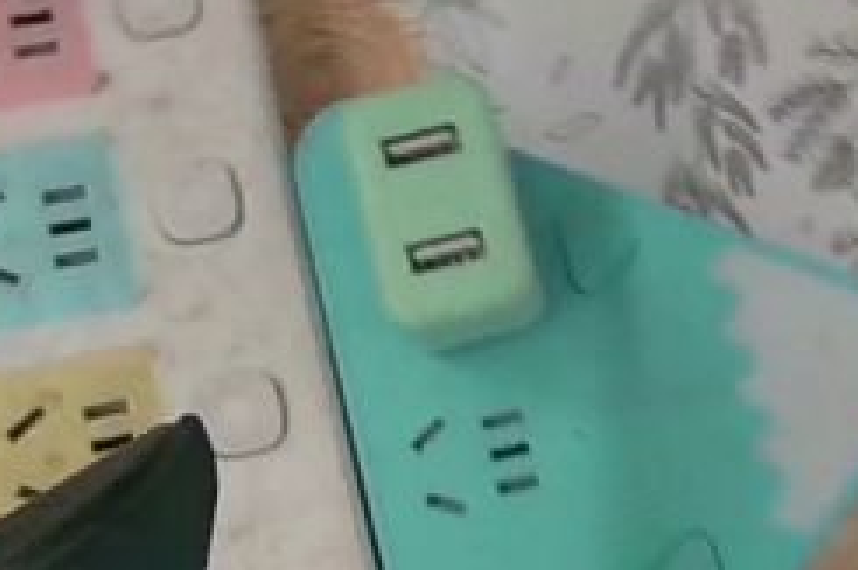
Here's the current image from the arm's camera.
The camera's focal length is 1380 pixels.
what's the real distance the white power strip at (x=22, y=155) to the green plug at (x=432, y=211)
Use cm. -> 9.0
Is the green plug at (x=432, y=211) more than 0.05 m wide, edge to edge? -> No
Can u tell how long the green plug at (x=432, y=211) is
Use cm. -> 4.4
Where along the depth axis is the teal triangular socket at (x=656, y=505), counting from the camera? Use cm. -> 26.5
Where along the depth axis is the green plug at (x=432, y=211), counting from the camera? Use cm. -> 22.4
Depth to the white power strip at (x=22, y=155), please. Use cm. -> 26.0
